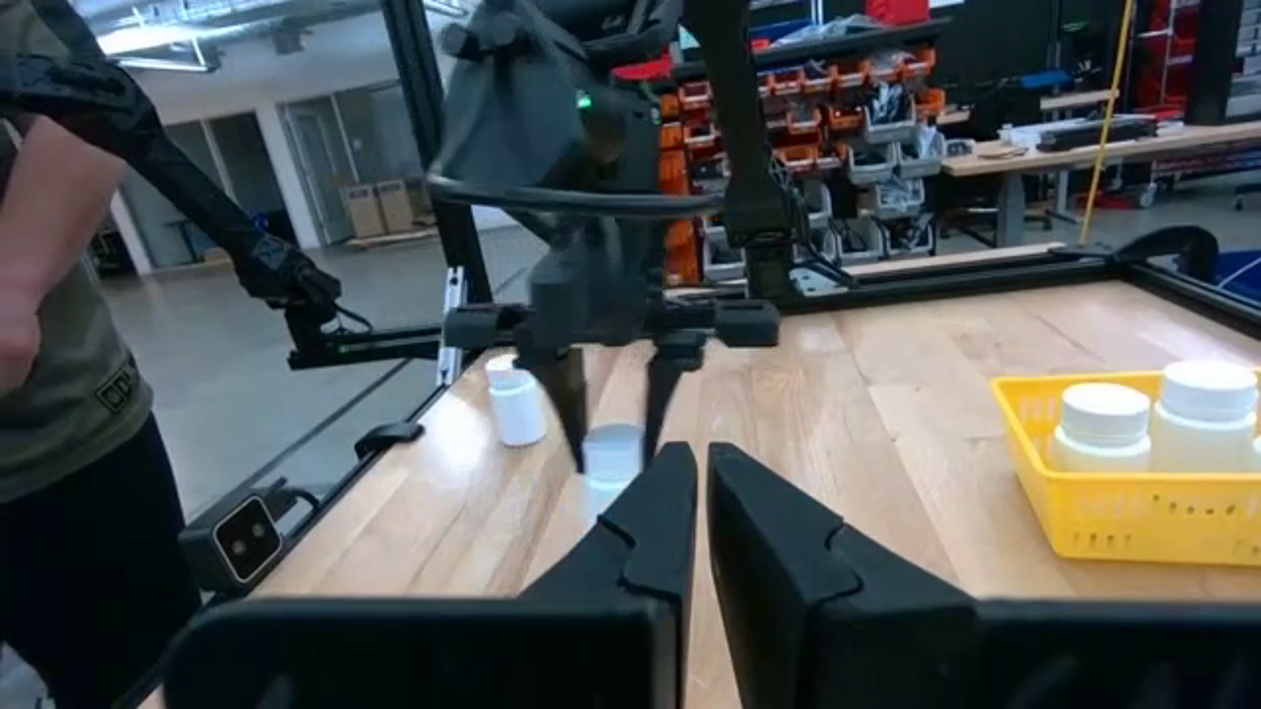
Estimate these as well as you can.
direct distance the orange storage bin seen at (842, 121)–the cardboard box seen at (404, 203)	3.591 metres
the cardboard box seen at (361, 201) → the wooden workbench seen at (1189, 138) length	4.733 metres
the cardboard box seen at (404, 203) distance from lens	4.805 metres
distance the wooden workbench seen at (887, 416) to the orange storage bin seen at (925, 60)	2.123 metres
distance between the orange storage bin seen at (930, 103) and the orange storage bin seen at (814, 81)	0.429 metres
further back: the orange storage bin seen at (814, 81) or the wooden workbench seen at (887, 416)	the orange storage bin
